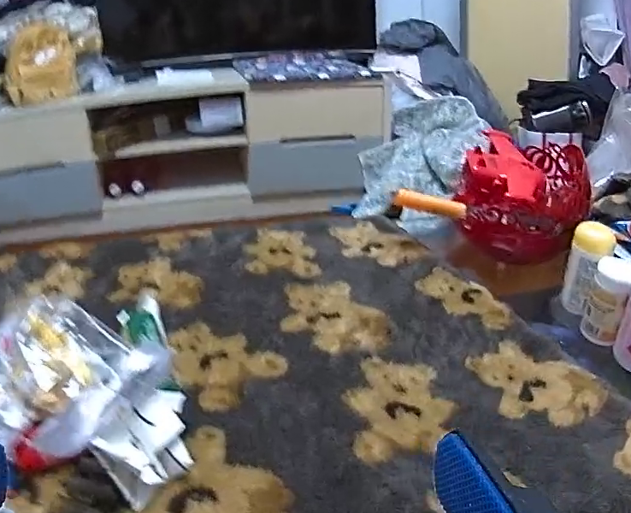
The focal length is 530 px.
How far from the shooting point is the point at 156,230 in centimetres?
174.0

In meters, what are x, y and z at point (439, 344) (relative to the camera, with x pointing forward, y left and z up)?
(0.502, -0.123, -0.083)

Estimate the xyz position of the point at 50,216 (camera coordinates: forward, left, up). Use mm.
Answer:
(1616, 886, 146)

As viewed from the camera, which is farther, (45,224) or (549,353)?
(45,224)

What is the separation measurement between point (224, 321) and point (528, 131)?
62.17 inches

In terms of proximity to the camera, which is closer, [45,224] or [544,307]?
[544,307]

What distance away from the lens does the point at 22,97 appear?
1.462 metres

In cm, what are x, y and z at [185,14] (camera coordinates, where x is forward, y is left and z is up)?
(178.8, 44.9, 91.5)

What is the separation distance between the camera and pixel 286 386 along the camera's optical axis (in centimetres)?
44.4

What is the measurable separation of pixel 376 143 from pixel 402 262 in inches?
47.54

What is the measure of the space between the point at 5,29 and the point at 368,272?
5.456 feet

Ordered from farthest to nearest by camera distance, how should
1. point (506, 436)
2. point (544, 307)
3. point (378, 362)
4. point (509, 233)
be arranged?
point (509, 233) → point (544, 307) → point (378, 362) → point (506, 436)

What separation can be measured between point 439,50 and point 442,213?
1547 millimetres

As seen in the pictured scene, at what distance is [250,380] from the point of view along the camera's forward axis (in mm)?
449

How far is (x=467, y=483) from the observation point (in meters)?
0.103

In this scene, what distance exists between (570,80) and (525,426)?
1.686 metres

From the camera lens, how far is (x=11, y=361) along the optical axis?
379 mm

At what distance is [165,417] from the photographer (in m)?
0.338

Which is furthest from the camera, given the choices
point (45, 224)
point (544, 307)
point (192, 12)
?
point (192, 12)

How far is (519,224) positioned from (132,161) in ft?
4.679

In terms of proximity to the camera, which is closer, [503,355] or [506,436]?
[506,436]

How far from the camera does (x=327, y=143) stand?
1.746m

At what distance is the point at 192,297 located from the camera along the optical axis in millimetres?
569
